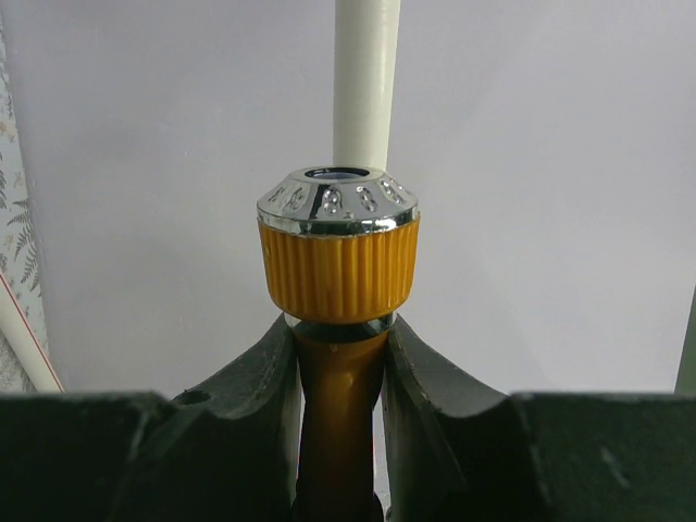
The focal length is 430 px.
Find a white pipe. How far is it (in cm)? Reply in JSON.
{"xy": [365, 22], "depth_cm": 15.9}
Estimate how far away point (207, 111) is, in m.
0.526
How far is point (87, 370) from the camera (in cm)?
58.9
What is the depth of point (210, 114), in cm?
52.7
